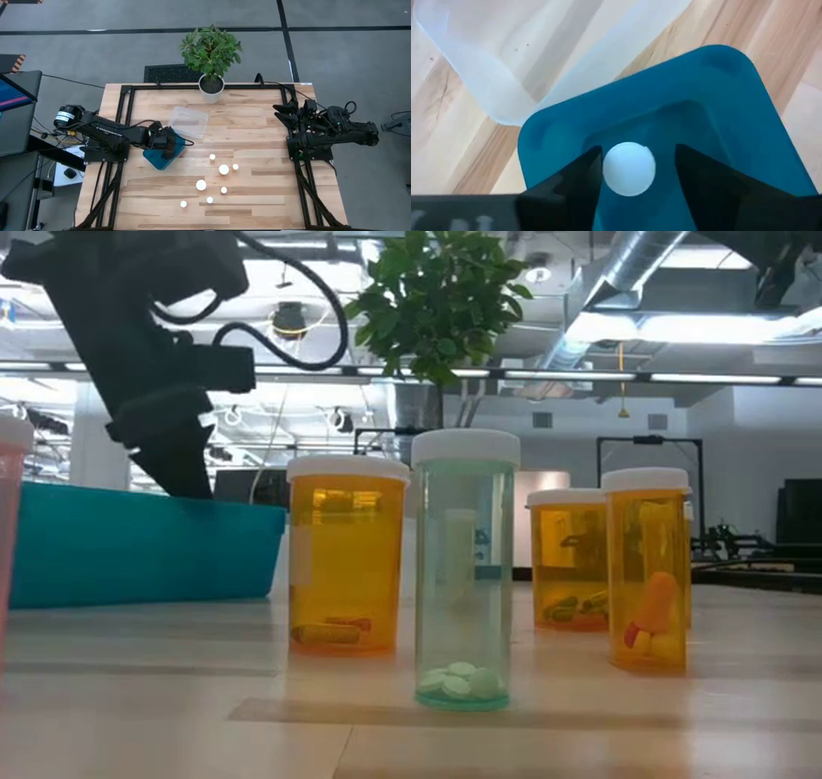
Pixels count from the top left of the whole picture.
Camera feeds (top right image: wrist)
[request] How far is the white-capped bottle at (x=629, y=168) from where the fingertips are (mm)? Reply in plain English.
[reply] Straight-line range from the fingertips to the white-capped bottle at (x=629, y=168): 15 millimetres.
